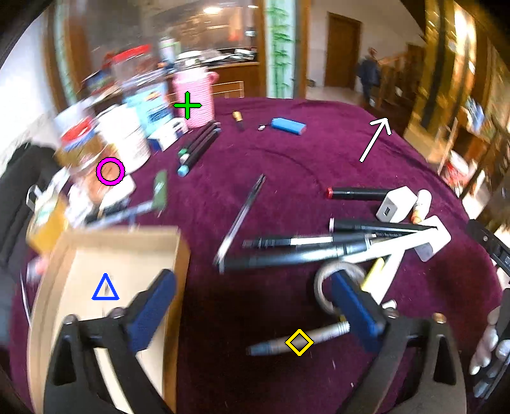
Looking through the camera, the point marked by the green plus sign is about 36.4 centimetres away.
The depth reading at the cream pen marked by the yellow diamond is 13.3 centimetres.
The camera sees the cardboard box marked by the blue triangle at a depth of 16.2 centimetres.
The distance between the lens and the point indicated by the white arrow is 207.3 centimetres.
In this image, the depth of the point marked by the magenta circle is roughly 24.6 centimetres.
